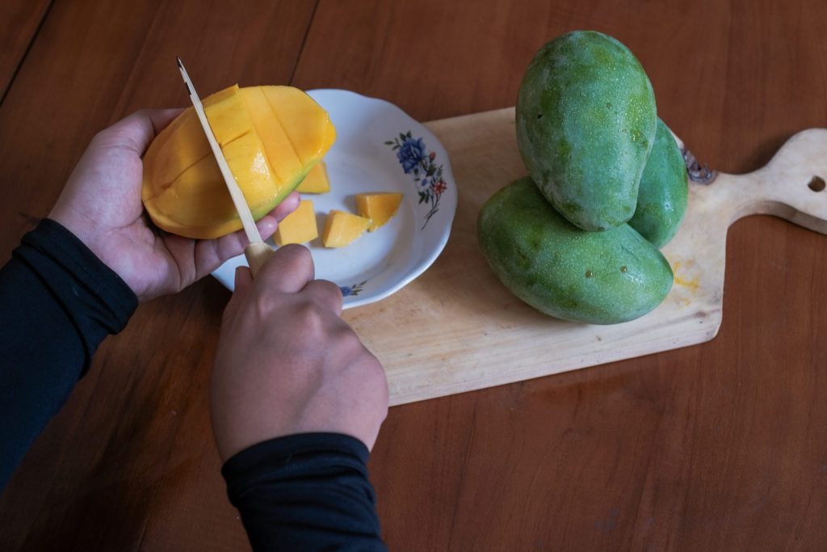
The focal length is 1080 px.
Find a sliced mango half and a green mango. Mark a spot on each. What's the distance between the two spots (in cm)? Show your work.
Sliced mango half: pixel (249, 151), depth ≈ 63.3 cm
Green mango: pixel (587, 127), depth ≈ 60.9 cm
Offset in the image plane ≈ 19.5 cm
Depth offset = 63.3 - 60.9 = 2.4 cm
Distance = √(offset in the image plane² + depth offset²) = √(19.5² + 2.4²) = 19.6 cm
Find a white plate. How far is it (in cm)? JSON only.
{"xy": [378, 170], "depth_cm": 75.6}
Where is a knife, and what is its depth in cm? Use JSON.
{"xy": [238, 200], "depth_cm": 60.8}
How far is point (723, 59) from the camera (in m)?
0.821
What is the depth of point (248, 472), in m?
0.517
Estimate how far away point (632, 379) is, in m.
0.689
